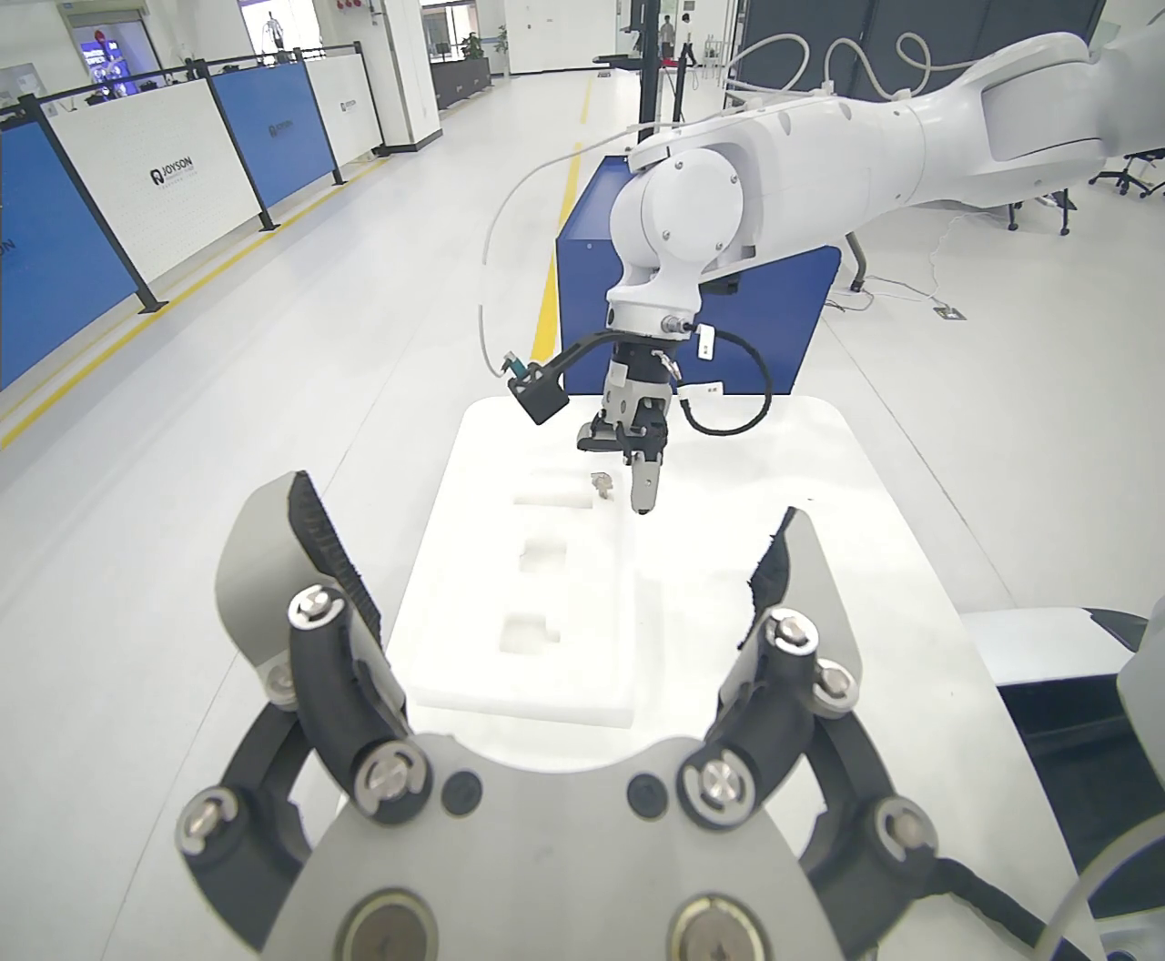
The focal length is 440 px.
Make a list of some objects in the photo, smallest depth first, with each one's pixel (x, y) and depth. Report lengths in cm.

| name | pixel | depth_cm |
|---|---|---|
| small metal part | [393, 925] | 4.7 |
| small metal part | [708, 927] | 4.7 |
| small metal part | [646, 794] | 5.9 |
| small metal part | [901, 825] | 6.1 |
| small metal part | [212, 808] | 6.3 |
| small metal part | [835, 690] | 7.8 |
| small metal part | [787, 630] | 8.3 |
| blue barrier panel | [777, 307] | 65.2 |
| white barrier panel | [163, 167] | 260.5 |
| blue barrier panel | [273, 116] | 346.8 |
| white barrier panel | [342, 94] | 427.1 |

